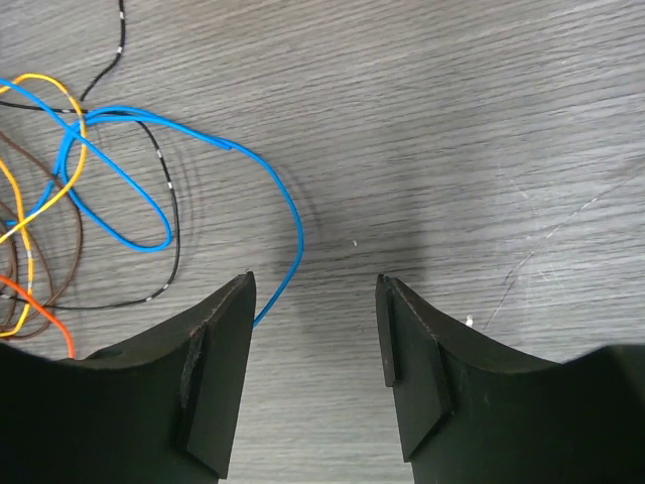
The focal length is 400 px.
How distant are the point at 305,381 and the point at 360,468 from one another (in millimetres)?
45

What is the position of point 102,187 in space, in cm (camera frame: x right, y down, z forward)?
(-10.0, -2.5, 17.6)

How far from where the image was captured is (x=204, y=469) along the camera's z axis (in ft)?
0.30

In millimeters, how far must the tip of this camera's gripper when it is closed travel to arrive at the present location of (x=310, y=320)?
21

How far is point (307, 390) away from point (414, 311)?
0.274 ft

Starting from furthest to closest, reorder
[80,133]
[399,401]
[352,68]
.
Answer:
[80,133] → [352,68] → [399,401]

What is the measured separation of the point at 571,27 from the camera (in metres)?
0.13

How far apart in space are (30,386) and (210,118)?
0.450 feet

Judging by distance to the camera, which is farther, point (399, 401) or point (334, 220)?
point (334, 220)

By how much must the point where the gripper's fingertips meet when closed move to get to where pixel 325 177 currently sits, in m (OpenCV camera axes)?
(0.003, -0.043, 0.005)

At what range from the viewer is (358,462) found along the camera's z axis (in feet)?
0.56

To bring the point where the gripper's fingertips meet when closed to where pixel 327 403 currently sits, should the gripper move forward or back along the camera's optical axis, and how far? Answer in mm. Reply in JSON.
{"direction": "forward", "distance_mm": 19}

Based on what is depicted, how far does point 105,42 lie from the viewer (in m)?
0.17

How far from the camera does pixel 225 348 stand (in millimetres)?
107

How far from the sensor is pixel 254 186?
0.529 ft

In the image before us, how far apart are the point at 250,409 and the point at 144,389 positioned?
0.420 feet

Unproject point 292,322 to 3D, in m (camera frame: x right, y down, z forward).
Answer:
(-0.013, 0.034, 0.166)

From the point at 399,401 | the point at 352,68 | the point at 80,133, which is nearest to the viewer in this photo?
the point at 399,401

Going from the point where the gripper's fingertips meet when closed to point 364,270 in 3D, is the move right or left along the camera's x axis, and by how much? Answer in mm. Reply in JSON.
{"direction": "right", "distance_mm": 19}

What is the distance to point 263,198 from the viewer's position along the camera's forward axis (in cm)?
16.1

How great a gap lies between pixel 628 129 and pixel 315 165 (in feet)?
0.35

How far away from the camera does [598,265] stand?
0.453 ft

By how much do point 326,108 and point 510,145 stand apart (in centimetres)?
6.8

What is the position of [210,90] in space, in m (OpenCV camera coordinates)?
(-0.046, -0.061, 0.159)

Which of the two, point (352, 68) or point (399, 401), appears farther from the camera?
point (352, 68)

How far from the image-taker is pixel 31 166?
0.18 meters

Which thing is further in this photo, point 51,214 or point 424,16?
point 51,214
